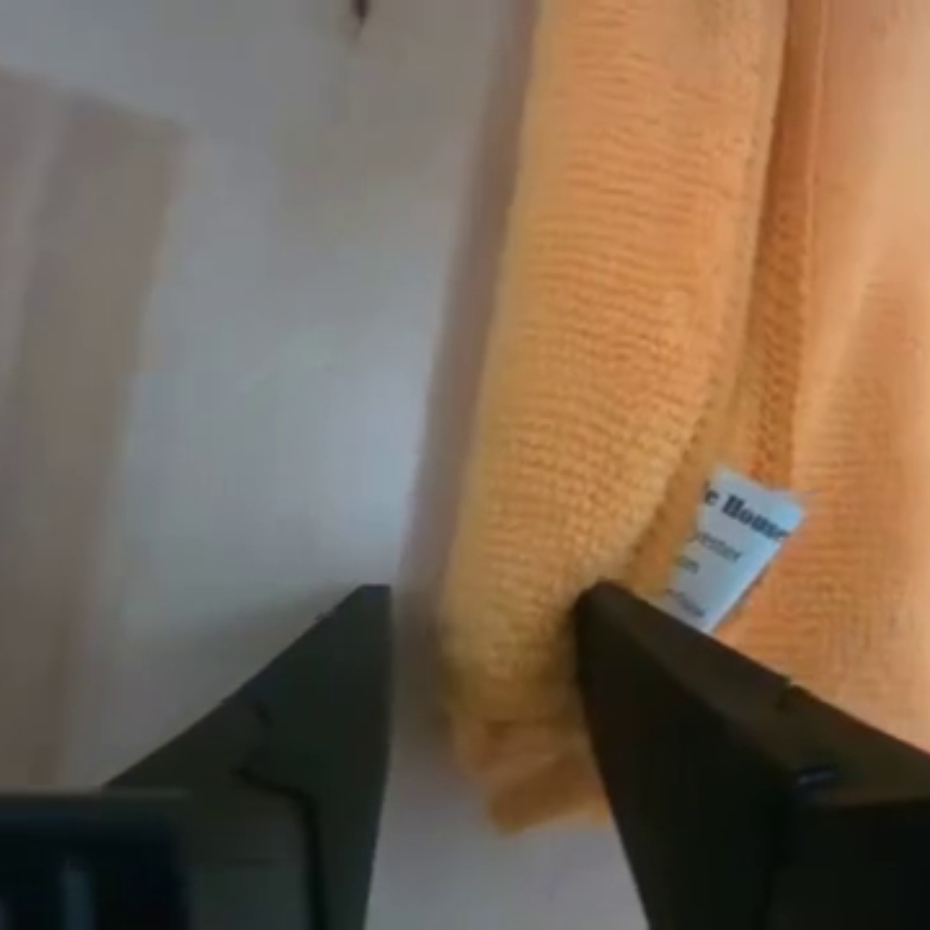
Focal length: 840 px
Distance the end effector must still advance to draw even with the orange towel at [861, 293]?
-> 0.8 inches.
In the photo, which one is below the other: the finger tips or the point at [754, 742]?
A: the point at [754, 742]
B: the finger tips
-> A
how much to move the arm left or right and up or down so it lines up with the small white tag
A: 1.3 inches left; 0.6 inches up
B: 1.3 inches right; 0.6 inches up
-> B
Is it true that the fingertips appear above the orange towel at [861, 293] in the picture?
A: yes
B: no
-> B
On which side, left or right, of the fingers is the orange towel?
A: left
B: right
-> B
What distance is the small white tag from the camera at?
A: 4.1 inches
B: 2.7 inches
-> A
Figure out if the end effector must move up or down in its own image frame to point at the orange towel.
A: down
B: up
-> B
